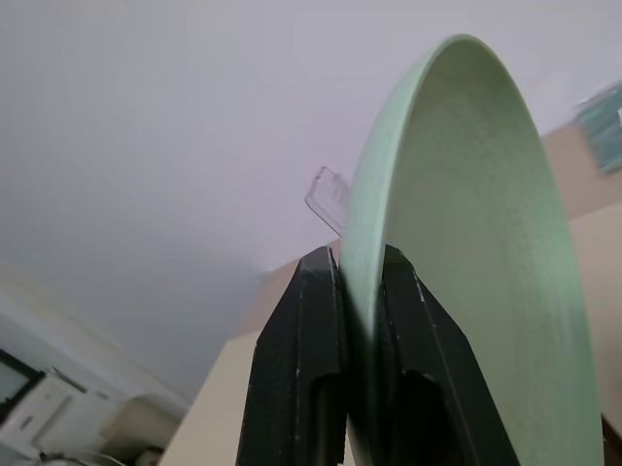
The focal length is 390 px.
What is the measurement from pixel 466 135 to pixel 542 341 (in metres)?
0.11

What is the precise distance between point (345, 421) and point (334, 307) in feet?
0.06

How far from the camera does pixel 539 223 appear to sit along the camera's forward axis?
0.20 m

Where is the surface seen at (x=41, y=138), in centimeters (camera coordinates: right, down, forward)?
(-59.9, -21.7, 86.5)

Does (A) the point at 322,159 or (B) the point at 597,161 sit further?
(A) the point at 322,159

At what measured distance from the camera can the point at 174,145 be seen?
30.57 inches

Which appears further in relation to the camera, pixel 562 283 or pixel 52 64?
pixel 52 64

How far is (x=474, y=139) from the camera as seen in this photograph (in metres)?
0.16

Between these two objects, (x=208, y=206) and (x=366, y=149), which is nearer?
(x=366, y=149)

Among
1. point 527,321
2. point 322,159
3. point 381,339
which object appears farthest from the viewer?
point 322,159

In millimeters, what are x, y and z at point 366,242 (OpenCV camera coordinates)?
(12, 2, 73)

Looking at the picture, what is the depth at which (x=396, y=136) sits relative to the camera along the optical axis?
7.9 cm

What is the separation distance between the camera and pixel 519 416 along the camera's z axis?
0.531 feet

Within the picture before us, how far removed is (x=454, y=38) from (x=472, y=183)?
0.232ft

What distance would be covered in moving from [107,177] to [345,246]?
942mm

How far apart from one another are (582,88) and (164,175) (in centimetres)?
74.8

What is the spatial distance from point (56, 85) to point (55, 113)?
0.06 meters

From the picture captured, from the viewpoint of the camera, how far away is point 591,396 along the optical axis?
0.588ft

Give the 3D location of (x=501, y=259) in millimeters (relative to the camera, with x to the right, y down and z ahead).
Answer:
(95, 13, 185)

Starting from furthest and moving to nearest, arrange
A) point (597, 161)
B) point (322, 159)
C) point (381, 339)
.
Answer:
1. point (322, 159)
2. point (597, 161)
3. point (381, 339)

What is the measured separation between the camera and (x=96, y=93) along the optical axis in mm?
768

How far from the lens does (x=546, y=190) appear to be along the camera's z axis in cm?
19.5

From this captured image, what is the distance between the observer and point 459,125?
0.15 meters
